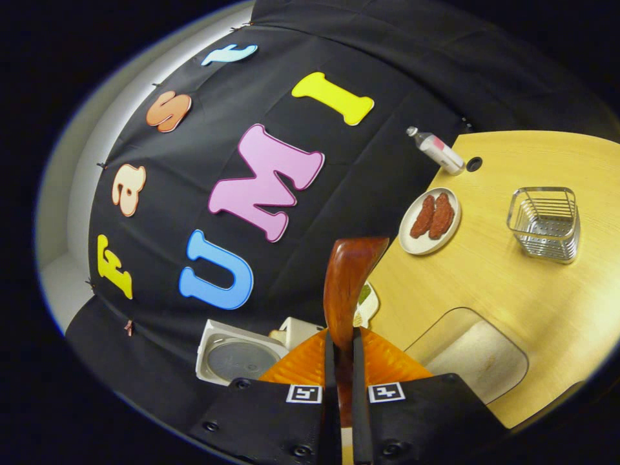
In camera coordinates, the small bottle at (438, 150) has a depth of 400 mm.
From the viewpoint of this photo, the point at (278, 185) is 671 mm away.
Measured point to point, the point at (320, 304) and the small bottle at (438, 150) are 736 mm apart.
